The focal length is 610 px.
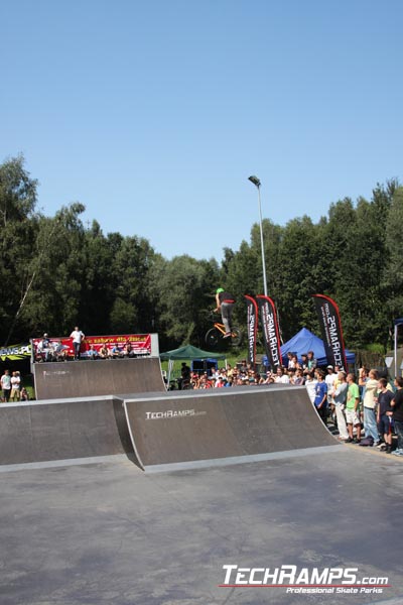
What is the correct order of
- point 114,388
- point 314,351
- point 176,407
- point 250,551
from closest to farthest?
point 250,551
point 176,407
point 114,388
point 314,351

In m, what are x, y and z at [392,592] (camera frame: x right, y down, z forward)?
(1.62, 2.46, 5.18)

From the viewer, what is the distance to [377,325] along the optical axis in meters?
54.9

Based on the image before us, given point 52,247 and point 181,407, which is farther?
point 52,247

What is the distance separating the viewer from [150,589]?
5461 mm

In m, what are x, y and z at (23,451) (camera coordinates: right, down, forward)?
(-3.57, 2.98, 12.22)

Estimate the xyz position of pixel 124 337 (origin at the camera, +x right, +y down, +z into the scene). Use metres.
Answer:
(-3.18, 1.43, 25.12)

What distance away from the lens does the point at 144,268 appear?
249ft

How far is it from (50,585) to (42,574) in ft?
1.14

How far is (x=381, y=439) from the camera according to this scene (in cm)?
1248

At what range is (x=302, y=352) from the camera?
25812 mm

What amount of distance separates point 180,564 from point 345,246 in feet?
194

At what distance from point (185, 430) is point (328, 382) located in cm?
487

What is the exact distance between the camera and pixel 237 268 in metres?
71.9

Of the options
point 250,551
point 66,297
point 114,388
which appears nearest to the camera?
point 250,551

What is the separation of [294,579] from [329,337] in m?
13.0

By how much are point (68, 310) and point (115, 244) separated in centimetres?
2792

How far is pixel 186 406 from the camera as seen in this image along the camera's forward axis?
1226 cm

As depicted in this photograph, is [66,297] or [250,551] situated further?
[66,297]

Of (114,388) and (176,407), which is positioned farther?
(114,388)

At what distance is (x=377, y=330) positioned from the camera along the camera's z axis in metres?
55.3

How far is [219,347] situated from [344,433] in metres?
59.9

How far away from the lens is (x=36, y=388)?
2006 centimetres
